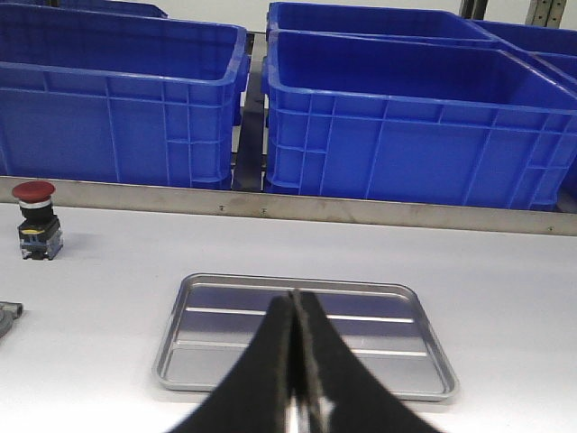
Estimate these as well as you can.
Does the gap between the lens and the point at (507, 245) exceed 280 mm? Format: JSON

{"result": true}

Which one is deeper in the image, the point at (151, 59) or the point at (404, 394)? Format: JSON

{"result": "point at (151, 59)"}

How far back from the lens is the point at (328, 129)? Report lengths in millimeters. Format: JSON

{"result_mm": 554}

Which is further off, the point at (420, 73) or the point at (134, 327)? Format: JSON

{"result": "point at (420, 73)"}

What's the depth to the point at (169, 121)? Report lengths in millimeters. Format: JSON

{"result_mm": 546}

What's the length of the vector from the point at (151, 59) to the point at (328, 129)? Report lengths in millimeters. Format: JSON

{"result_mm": 420}

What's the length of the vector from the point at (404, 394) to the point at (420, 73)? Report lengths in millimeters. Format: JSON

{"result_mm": 648}

